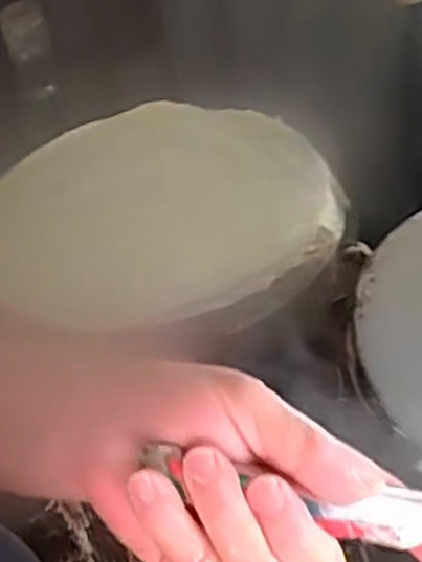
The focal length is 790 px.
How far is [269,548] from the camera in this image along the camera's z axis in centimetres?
27.7

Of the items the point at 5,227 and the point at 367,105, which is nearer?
the point at 5,227

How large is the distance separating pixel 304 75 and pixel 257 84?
0.099 meters

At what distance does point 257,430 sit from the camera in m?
0.289

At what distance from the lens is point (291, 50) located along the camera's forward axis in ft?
4.962

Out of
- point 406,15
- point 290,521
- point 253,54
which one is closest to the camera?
point 290,521

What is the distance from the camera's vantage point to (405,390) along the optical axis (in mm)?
641

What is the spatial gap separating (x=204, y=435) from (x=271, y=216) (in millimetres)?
518

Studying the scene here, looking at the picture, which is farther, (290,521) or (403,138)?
(403,138)

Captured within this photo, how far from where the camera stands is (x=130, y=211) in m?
0.815

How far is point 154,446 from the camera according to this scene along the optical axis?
0.946 ft

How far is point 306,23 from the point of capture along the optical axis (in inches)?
56.51

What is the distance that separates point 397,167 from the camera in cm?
163.5

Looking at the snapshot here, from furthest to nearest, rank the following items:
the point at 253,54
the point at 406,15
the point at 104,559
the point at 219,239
the point at 253,54, the point at 406,15, the point at 104,559, the point at 219,239

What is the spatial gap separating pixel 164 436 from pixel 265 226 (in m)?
0.505

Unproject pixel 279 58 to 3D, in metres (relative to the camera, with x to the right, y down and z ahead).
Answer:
(0.133, -0.435, 1.536)

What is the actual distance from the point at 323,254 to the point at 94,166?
0.276 metres

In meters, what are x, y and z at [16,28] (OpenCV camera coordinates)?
(-0.341, -0.442, 1.347)

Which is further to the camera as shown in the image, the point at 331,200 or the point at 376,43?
the point at 376,43

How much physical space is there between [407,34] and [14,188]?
2.811ft

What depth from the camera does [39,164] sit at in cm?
90.9

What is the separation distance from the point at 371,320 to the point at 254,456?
0.399 metres

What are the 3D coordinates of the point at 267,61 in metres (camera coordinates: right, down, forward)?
(0.111, -0.432, 1.546)
